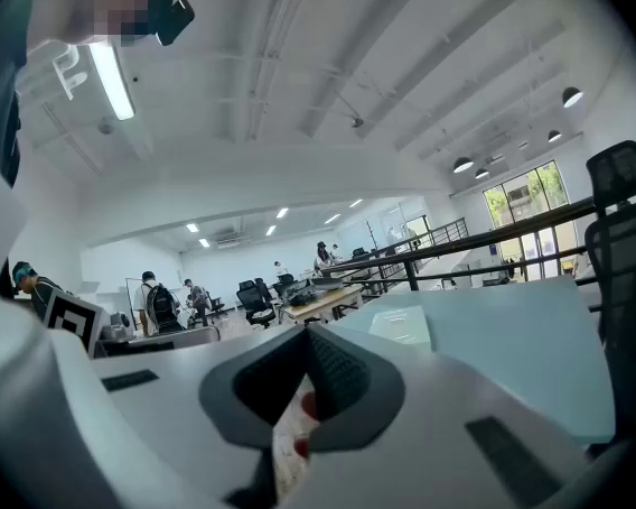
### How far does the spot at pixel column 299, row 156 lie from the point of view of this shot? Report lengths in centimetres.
278 cm

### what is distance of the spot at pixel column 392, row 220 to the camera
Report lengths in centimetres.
537 cm

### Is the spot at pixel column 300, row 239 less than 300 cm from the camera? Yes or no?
No

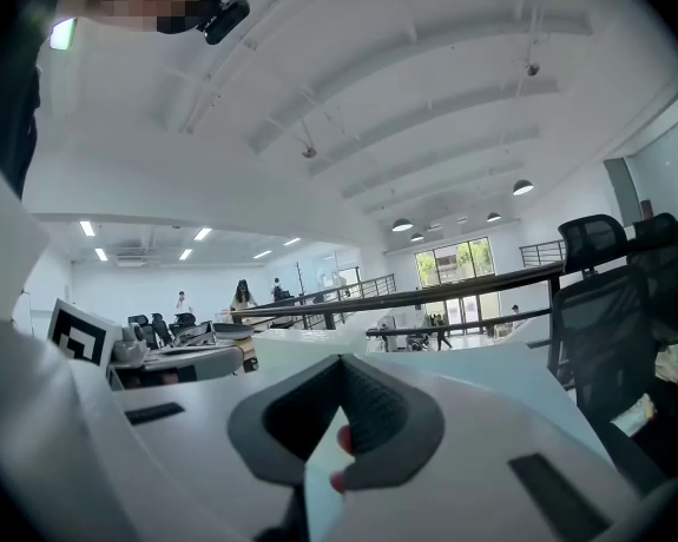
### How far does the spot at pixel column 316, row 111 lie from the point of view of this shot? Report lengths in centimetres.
209 cm

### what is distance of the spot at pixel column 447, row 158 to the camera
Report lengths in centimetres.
347 cm

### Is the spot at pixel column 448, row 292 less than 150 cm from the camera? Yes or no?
Yes

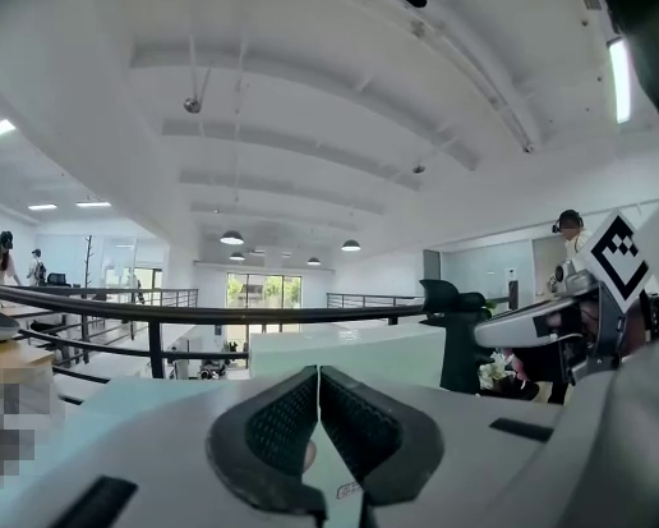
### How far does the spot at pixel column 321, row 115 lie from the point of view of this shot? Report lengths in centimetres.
270 cm

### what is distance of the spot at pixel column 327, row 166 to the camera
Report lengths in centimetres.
401 cm

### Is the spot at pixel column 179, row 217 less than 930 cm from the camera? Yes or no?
Yes

